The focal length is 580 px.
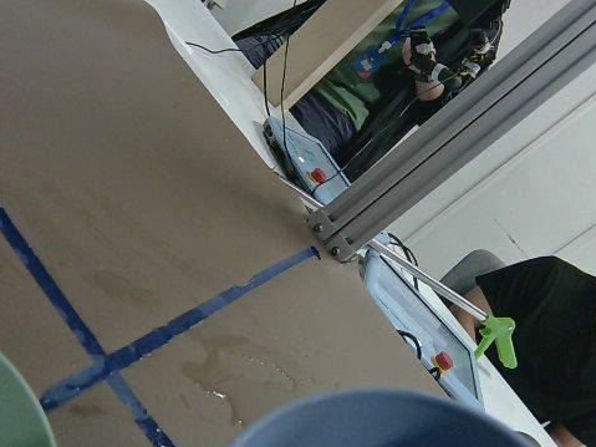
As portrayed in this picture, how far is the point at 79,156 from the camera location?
40.0 centimetres

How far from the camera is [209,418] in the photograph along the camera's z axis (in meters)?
0.33

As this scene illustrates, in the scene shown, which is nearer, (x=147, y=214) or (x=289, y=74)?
(x=147, y=214)

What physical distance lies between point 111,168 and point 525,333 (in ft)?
4.26

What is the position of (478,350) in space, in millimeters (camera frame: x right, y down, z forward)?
(377, 265, 1191)

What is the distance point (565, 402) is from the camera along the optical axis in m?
1.44

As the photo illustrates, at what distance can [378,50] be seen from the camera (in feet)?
5.13

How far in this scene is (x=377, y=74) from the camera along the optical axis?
1584mm

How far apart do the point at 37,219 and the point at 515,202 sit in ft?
7.80

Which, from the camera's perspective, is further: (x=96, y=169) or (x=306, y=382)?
(x=306, y=382)

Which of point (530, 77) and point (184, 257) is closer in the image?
point (184, 257)

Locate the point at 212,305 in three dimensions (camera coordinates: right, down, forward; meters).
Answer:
(-0.060, 0.057, 0.406)

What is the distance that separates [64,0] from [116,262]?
1.062 feet

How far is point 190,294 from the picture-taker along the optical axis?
395mm

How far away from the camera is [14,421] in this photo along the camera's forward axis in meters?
0.20

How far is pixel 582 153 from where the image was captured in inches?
91.81

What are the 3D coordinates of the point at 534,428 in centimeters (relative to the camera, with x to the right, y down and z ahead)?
(51.2, 44.5, 123.1)

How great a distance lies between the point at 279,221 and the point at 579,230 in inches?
84.63

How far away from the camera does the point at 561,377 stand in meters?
1.43

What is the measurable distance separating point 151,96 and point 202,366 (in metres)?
0.31

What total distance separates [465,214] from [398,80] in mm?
1066

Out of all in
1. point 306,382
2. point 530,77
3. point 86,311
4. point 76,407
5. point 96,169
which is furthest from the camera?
point 530,77

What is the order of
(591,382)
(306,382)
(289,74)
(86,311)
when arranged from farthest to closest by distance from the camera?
(591,382), (289,74), (306,382), (86,311)
